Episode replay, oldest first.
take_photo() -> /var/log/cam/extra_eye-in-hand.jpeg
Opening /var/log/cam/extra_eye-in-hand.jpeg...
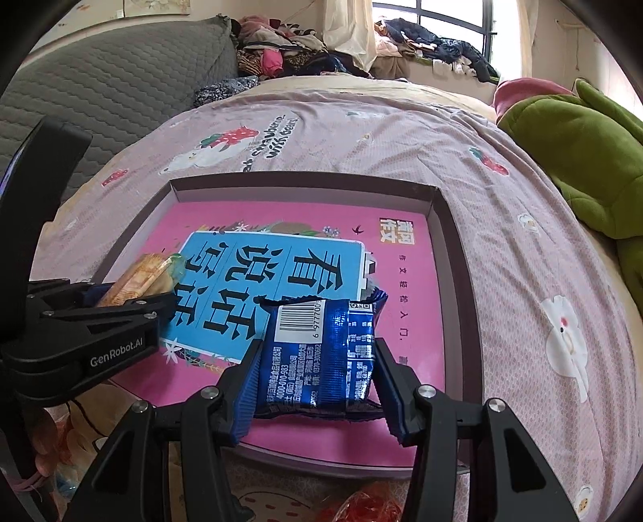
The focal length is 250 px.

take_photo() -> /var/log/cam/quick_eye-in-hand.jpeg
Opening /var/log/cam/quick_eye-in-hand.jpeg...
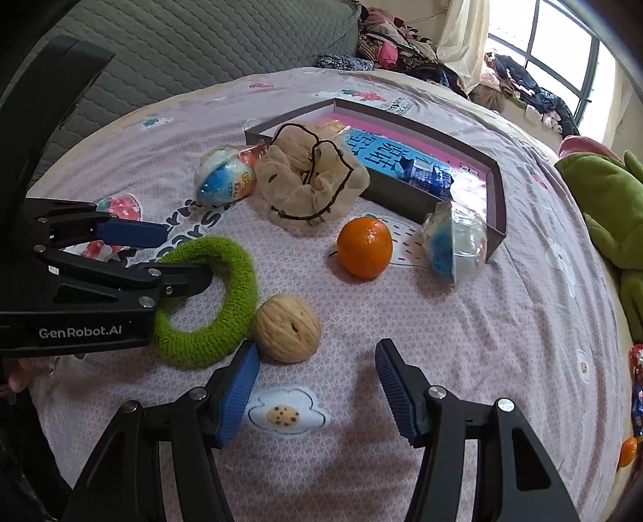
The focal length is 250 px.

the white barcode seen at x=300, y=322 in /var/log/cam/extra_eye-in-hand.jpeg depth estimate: 11 centimeters
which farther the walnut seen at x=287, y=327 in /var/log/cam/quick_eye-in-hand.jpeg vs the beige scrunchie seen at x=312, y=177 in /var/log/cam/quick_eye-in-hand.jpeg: the beige scrunchie
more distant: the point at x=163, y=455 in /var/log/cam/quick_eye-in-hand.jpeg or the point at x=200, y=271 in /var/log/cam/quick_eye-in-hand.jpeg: the point at x=200, y=271 in /var/log/cam/quick_eye-in-hand.jpeg
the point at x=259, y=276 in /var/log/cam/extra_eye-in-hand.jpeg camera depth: 18 centimeters
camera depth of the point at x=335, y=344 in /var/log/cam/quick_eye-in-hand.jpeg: 13 centimeters
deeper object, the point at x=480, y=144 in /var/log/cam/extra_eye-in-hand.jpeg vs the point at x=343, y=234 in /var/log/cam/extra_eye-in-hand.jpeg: the point at x=480, y=144 in /var/log/cam/extra_eye-in-hand.jpeg
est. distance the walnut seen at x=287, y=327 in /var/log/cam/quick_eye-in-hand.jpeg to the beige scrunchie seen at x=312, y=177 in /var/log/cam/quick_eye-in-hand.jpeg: 13 centimeters
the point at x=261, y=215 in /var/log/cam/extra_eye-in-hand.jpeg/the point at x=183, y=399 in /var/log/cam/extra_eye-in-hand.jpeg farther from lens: the point at x=261, y=215 in /var/log/cam/extra_eye-in-hand.jpeg
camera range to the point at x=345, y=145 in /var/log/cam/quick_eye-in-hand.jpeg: 19 centimeters
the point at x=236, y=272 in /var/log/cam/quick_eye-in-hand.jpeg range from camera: 13 centimeters
